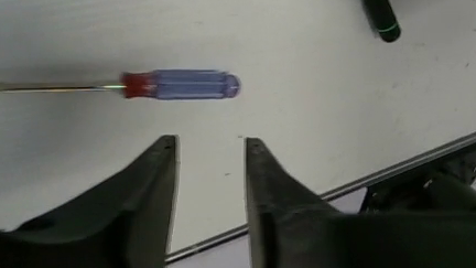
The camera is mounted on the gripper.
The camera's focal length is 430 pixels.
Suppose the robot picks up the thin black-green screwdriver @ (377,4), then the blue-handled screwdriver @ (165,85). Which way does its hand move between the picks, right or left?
Left.

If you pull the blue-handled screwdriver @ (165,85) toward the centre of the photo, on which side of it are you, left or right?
Right.

